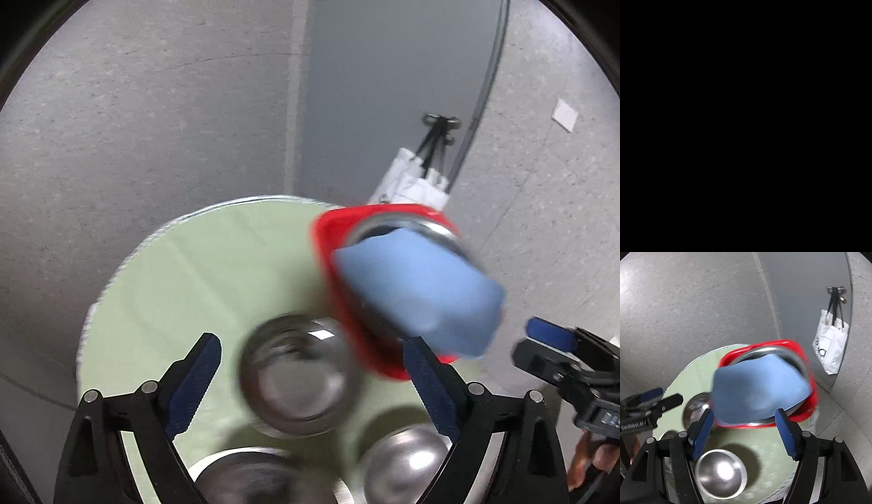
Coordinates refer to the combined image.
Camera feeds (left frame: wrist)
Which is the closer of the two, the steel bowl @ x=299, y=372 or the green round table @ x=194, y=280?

the steel bowl

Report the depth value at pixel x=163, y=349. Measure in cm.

28.5 centimetres

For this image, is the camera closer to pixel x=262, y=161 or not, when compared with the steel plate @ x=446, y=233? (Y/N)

N

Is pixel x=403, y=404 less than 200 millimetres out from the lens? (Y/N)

N

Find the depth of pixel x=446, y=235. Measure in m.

0.283 metres

